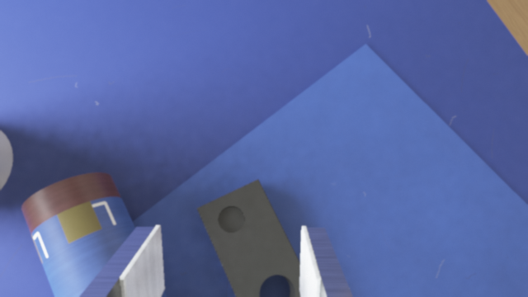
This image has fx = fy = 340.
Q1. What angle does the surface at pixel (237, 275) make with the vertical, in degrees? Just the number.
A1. 90

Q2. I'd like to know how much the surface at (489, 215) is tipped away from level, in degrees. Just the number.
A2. 0

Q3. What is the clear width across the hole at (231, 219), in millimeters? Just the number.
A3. 15

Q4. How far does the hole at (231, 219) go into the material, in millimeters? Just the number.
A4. 4

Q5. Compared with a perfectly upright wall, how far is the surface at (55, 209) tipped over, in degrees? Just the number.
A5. 87

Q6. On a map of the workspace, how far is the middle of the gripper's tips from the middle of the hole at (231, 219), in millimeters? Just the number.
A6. 20

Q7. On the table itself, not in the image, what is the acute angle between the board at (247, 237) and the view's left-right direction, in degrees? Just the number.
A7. 63

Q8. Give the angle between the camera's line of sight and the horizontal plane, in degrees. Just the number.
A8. 72

